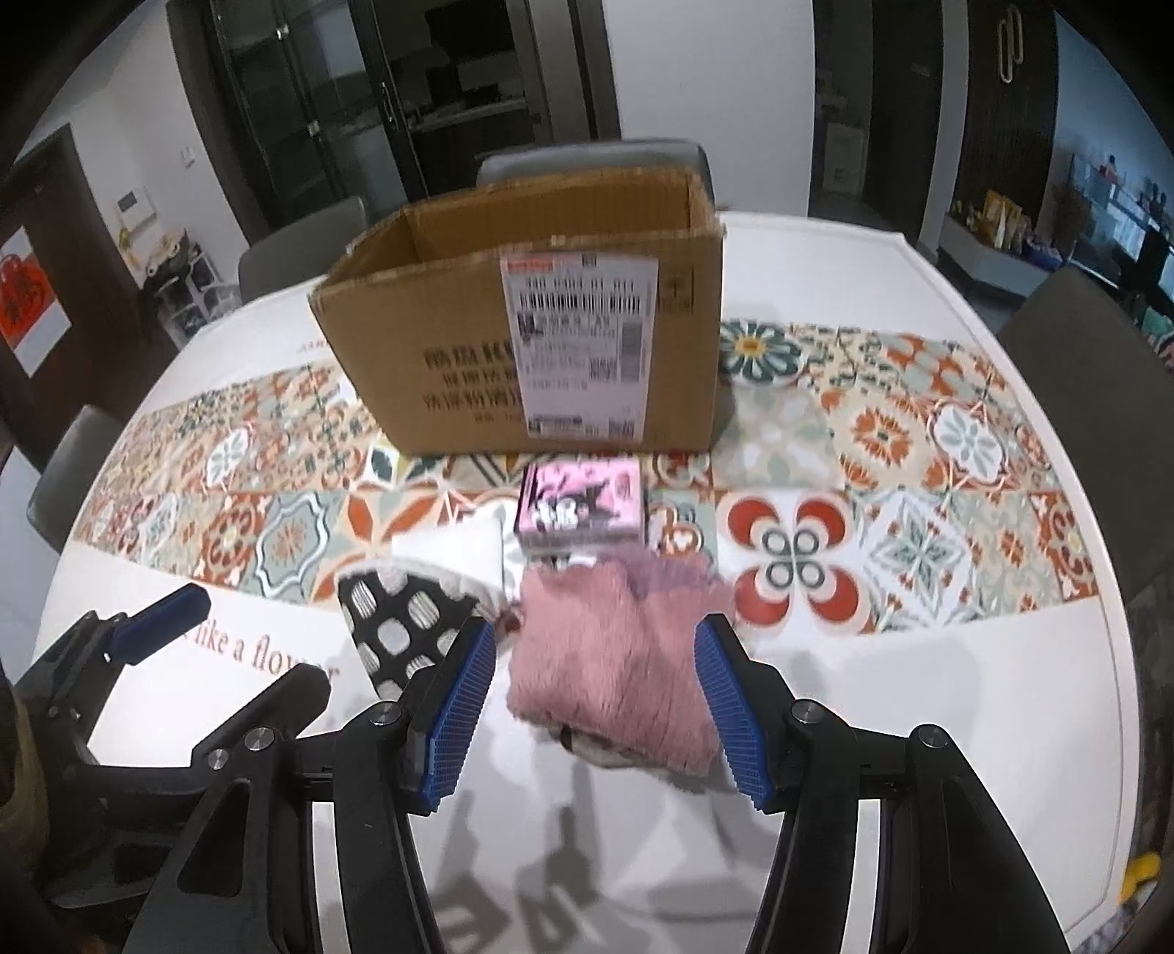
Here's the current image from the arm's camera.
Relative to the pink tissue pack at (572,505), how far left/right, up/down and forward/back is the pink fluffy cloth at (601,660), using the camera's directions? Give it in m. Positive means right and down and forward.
0.014, 0.065, -0.063
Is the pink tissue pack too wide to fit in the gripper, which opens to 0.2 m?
No
